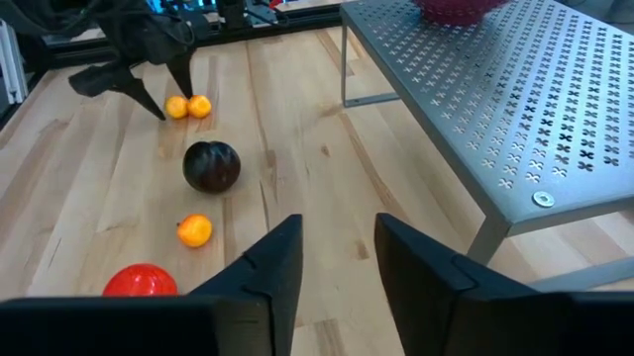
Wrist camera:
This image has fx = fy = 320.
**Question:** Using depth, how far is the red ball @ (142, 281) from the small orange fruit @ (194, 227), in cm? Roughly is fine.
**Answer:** 7 cm

